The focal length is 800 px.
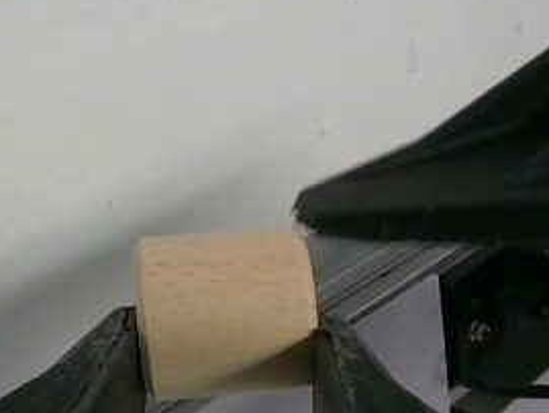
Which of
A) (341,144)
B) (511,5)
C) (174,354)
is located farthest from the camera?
(511,5)

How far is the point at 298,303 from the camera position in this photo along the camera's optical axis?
0.444 ft

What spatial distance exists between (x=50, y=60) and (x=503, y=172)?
0.19m

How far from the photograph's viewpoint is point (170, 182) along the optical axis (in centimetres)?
31.5

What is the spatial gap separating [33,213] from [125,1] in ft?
0.28

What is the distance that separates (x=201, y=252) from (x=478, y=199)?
0.05m

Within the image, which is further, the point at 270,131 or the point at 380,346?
the point at 380,346

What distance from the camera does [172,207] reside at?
0.32 metres

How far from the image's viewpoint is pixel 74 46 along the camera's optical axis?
28.3cm

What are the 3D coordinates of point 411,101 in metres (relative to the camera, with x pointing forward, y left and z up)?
(0.400, -0.067, 0.052)

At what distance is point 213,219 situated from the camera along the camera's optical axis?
1.085 ft

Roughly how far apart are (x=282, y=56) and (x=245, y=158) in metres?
0.05

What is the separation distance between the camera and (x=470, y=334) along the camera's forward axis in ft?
1.48

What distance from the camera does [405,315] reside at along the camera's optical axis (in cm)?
41.1

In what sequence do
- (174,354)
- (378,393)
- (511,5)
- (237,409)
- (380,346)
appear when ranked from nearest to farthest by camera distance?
(378,393), (174,354), (237,409), (380,346), (511,5)

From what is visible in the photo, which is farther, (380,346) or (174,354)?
(380,346)

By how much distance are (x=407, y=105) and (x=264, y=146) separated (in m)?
0.09

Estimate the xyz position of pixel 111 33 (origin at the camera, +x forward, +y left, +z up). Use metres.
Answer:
(0.292, 0.059, 0.062)

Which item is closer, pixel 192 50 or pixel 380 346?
pixel 192 50

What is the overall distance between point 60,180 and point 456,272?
0.767 ft

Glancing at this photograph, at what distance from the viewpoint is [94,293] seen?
0.30 metres

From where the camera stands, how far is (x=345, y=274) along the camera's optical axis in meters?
0.38

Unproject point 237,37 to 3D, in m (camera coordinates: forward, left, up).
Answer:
(0.328, 0.015, 0.068)
